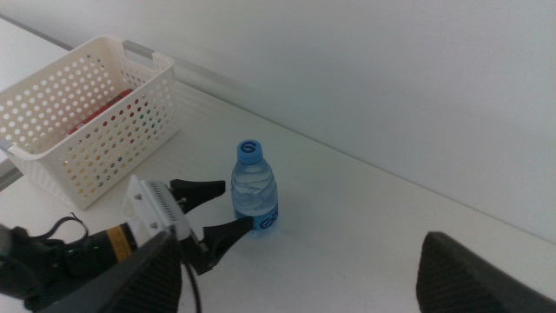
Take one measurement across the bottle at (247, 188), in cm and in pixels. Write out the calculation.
Real span ~ 6.0 cm
Opposite edges: (231, 191), (275, 184)
Span in pixels = sqrt((275 - 231)**2 + (191 - 184)**2) = 45 px
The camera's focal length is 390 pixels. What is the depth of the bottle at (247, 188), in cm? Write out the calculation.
Depth = focal length * real span / span in pixels = 390 * 6.0 / 45 = 52.0 cm
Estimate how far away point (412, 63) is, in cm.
53.0
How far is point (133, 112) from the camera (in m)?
0.62
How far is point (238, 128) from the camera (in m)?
0.76
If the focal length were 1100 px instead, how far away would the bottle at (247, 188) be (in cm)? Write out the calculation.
Depth = focal length * real span / span in pixels = 1100 * 6.0 / 45 = 146.7 cm
